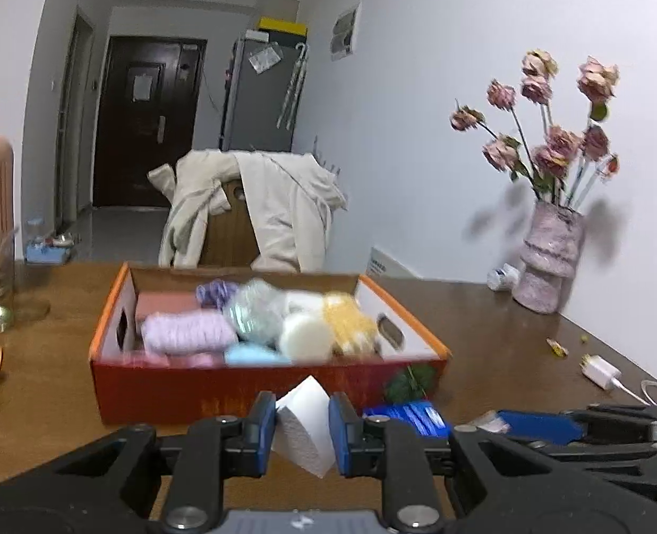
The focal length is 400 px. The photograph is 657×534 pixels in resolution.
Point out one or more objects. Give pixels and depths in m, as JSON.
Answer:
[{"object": "white sponge", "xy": [305, 425], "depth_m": 0.141}]

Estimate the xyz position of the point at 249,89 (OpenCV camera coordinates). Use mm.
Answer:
(-592, -1408, 2855)

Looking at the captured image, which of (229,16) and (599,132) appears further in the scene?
(229,16)

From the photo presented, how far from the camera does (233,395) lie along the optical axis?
30.9 centimetres

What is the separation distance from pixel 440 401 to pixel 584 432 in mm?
246

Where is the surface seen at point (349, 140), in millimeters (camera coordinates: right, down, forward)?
(120, -689, 2087)

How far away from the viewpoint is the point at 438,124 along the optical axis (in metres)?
1.360

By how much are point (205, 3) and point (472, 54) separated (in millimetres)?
3924

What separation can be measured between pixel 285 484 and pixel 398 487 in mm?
244

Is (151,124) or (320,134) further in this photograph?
(151,124)

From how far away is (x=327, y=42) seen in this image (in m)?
2.470

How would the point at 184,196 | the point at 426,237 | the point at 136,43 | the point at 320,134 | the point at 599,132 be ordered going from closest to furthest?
the point at 599,132 < the point at 184,196 < the point at 426,237 < the point at 320,134 < the point at 136,43

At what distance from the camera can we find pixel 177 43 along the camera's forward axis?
3.916 metres

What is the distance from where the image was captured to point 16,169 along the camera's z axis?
2.012m

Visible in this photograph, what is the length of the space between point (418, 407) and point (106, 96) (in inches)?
192.48

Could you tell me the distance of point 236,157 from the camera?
1.191m

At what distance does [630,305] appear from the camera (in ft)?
2.174

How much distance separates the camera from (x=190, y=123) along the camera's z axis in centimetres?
431.0
